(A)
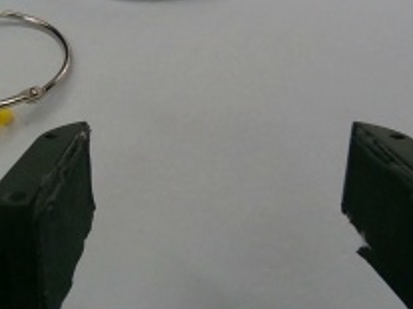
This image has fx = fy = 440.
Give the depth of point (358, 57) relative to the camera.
About 225 millimetres.
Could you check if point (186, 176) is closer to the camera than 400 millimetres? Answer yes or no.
Yes.
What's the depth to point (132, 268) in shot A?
About 156 millimetres.
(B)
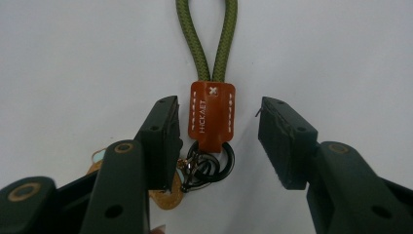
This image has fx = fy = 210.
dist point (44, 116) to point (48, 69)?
About 28 millimetres.
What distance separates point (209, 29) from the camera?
About 126 millimetres.
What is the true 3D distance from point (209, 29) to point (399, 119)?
About 135 millimetres.
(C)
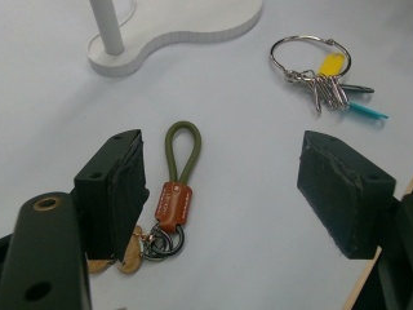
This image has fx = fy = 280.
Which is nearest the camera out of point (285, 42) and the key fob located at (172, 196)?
The key fob located at (172, 196).
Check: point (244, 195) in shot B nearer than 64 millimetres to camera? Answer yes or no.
No.
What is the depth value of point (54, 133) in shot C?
About 261 millimetres.
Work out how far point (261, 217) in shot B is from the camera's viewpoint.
About 138 millimetres.
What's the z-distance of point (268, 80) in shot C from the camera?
About 308 millimetres.
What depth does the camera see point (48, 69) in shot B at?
About 124 millimetres.
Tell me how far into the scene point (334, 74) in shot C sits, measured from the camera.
About 307 millimetres.
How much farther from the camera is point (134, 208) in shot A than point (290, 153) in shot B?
92 millimetres.
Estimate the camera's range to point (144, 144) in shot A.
About 188 millimetres.
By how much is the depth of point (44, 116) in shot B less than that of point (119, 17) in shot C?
200 millimetres.
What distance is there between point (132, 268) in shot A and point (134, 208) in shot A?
About 24 millimetres.
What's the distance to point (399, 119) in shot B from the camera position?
About 136 millimetres.
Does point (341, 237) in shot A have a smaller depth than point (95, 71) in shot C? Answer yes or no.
Yes.
